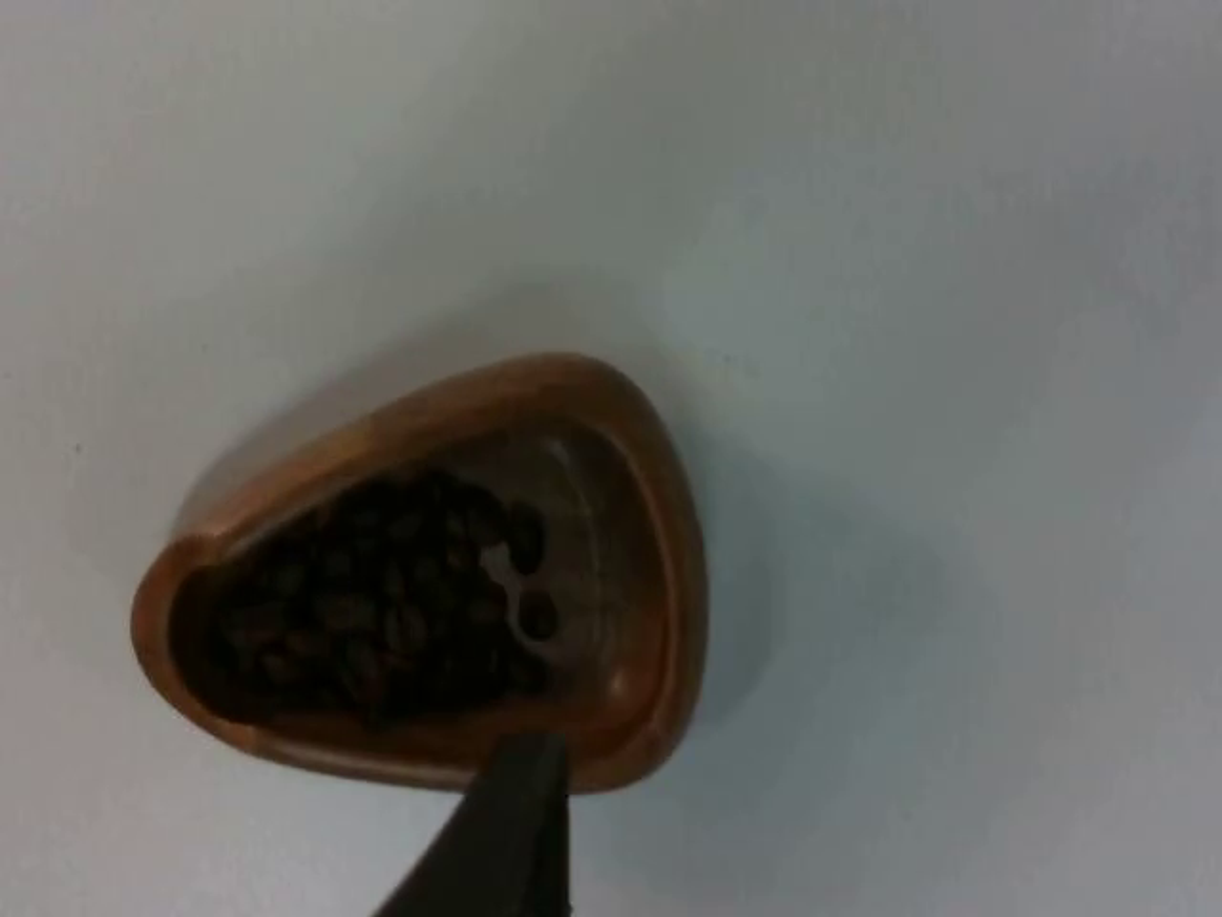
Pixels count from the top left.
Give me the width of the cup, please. ~0.093 m
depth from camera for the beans ~0.203 m
